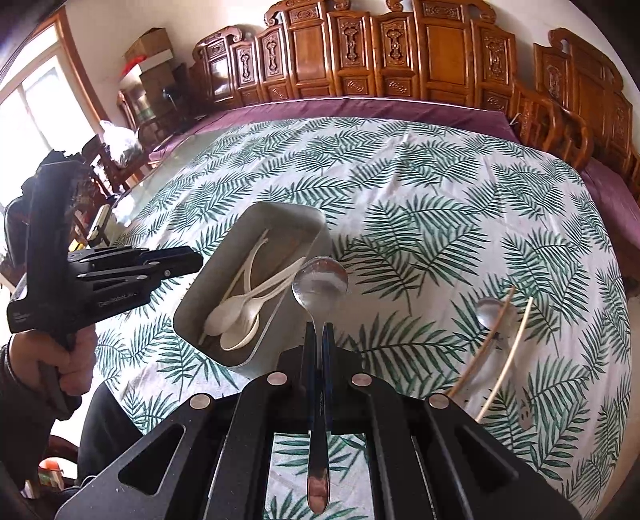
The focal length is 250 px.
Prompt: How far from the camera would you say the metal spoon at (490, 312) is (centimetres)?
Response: Approximately 23 cm

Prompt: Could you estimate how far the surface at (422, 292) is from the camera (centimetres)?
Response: Approximately 26 cm

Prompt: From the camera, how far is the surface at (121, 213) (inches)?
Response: Approximately 23 in

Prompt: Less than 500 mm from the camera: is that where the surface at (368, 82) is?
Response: No

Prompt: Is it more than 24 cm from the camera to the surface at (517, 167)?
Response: Yes

